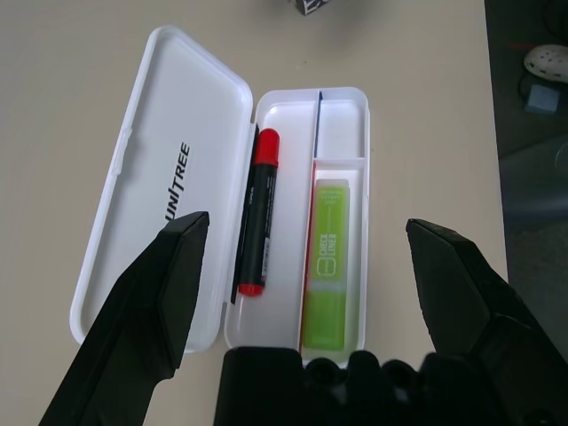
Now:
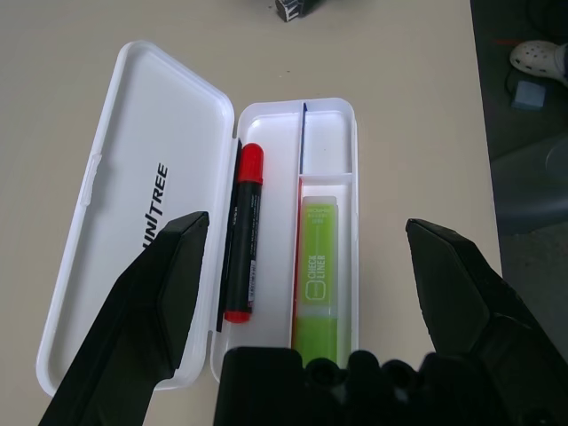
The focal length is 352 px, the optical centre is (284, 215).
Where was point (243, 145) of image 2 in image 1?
[260, 130]
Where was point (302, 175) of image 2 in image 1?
[316, 159]
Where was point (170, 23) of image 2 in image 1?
[193, 14]
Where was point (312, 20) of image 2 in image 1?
[330, 15]
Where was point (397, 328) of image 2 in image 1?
[403, 305]
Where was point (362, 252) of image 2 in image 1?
[372, 233]
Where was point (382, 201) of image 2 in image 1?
[392, 186]
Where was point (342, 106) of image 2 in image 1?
[356, 95]
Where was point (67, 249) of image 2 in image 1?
[99, 214]
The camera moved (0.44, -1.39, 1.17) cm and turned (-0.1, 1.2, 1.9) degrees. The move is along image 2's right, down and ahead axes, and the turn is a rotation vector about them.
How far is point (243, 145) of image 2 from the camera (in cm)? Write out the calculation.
Match in image 1: (260, 130)
Lens distortion: small
Corrected for the turn = (260, 130) rotated by (0.1, -1.2, -1.9) degrees = (250, 130)
Shift in y = 130 - 145 = -15 px
Pixels from centre = 130 - 215 = -85 px
Depth = (focal length × move down - pixels from centre × move ahead) / shift = (352 × (-1.39) - (-85) × 1.17) / (-15) = (-489.28 - (-99.45)) / (-15) = -389.83 / (-15) = 26.0 cm
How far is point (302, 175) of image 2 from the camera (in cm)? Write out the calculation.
Match in image 1: (316, 159)
Lens distortion: small
Corrected for the turn = (316, 159) rotated by (0.1, -1.2, -1.9) degrees = (307, 158)
Shift in y = 158 - 175 = -17 px
Pixels from centre = 158 - 215 = -57 px
Depth = (focal length × move down - pixels from centre × move ahead) / shift = (352 × (-1.39) - (-57) × 1.17) / (-17) = (-489.28 - (-66.69)) / (-17) = -422.59 / (-17) = 24.9 cm
